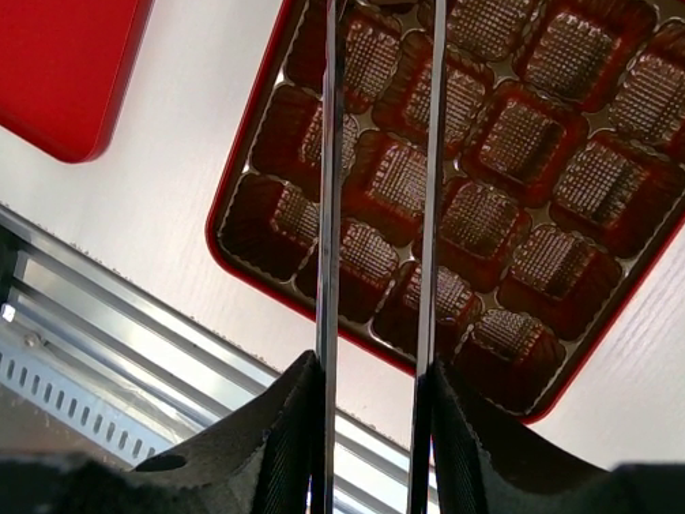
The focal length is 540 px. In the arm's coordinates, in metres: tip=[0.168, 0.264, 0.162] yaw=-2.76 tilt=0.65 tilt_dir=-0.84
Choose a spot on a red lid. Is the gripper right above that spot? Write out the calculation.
Red lid: pixel (41, 42)
Going straight down, the gripper lands at: (443, 267)
Error right in the image ≈ -0.237 m
Error up in the image ≈ 0.118 m
Image right, in the arm's axes = (cos(yaw), sin(yaw)) = (cos(-2.76), sin(-2.76)) = (-0.928, -0.372)
Image up, in the arm's axes = (-sin(yaw), cos(yaw)) = (0.372, -0.928)
Move = error right · image right + error up · image up = -0.237 · (-0.928, -0.372) + 0.118 · (0.372, -0.928) = (0.264, -0.021) m
Goal = tip + move = (0.168, 0.264) + (0.264, -0.021) = (0.432, 0.243) m
Distance to move = √(0.264² + (-0.021)²) = 0.265 m
Lined up (within 0.02 m)? 0.265 ≥ 0.02, so no
